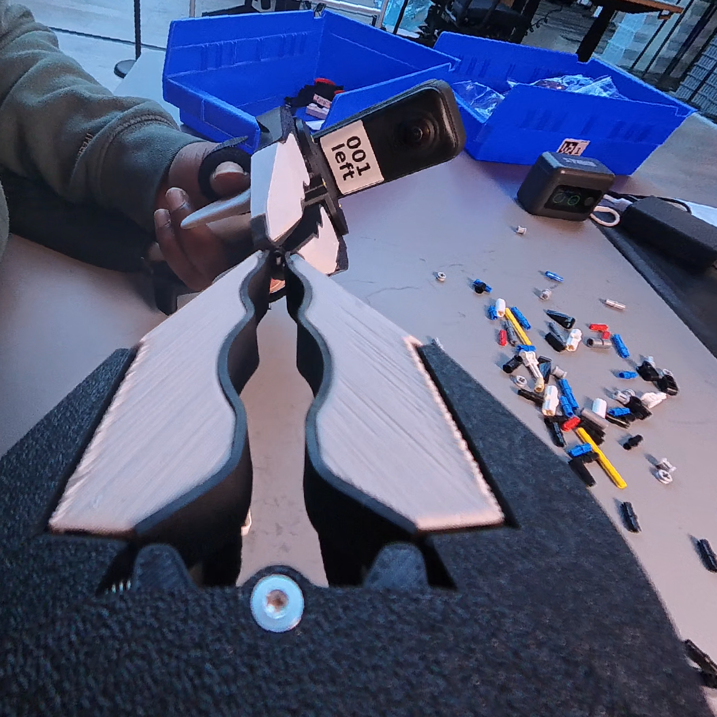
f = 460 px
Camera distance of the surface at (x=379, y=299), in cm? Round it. 38cm
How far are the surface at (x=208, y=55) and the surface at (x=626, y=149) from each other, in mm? 573mm
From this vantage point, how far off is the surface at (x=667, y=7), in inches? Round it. 111in
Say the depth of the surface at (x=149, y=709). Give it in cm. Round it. 5cm
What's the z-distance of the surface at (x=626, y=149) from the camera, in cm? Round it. 68cm
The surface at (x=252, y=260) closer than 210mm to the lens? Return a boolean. true
